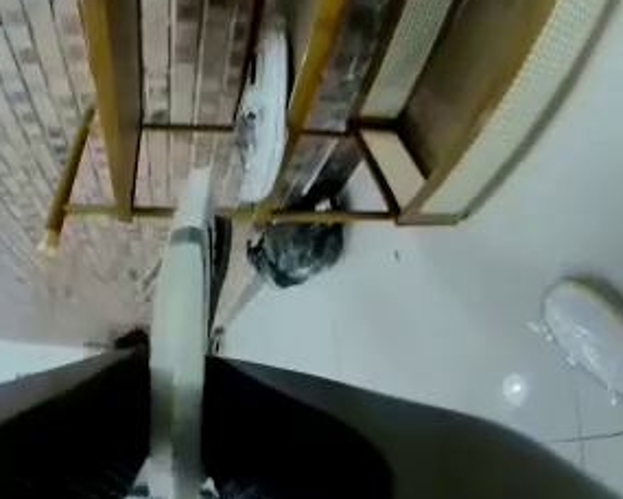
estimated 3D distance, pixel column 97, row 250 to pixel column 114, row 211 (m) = 1.102
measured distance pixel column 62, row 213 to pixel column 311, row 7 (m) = 0.456
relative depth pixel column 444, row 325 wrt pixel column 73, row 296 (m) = -1.131
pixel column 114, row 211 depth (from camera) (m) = 0.442
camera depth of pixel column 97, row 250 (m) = 1.311
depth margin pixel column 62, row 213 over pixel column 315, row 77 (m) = 0.096
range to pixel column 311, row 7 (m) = 0.273
